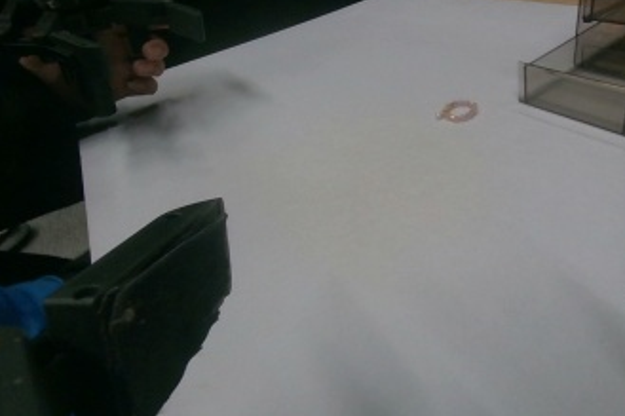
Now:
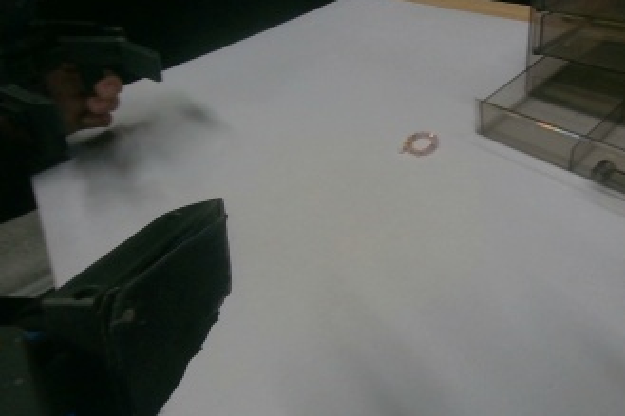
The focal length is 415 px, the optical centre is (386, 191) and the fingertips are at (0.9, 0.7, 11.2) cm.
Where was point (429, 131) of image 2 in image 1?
[469, 99]
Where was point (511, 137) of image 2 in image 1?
[558, 105]
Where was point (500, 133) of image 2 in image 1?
[545, 102]
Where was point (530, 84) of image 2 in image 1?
[579, 55]
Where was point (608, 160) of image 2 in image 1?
out of view
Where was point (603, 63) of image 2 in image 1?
out of view
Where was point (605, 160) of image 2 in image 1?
out of view
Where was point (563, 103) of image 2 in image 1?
[615, 73]
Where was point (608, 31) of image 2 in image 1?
out of view
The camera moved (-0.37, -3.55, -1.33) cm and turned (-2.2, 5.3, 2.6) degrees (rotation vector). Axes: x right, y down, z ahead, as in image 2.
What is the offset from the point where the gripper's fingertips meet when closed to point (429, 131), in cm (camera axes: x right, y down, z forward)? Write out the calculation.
In image 1: (469, 99)
Lens distortion: small
Corrected for the turn = (469, 99) rotated by (2.2, -5.3, -2.6) degrees = (426, 81)
Disparity in y = 81 - 131 = -50 px
Pixels from centre = 81 - 191 = -110 px
Depth = (focal length * move down - pixels from centre * move ahead) / disparity = (415 * (-3.55) - (-110) * (-1.33)) / (-50) = (-1473.25 - 146.3) / (-50) = -1619.55 / (-50) = 32.4 cm
Right of the camera = (x - centre x) * depth / focal length = (429 - 386) * 32.4 / 415 = 3.4 cm
Down from the camera = (y - centre y) * depth / focal length = (131 - 191) * 32.4 / 415 = -4.7 cm
From the fingertips = (right, down, depth) - fingertips = (3.4, -4.7, 32.4) - (0.9, 0.7, 11.2) = (2.5, -5.4, 21.2) cm
Between the fingers? no
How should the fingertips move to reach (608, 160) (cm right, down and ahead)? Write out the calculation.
In image 1: out of view, so can't triangulate
Depth by eye: about 24.0 cm
Right of the camera: about 13.0 cm
Down from the camera: about -1.8 cm
From the fingertips = (right, down, depth) - fingertips = (13.0, -1.8, 24.0) - (0.9, 0.7, 11.2) = (12.1, -2.5, 12.8) cm
Between the fingers? no
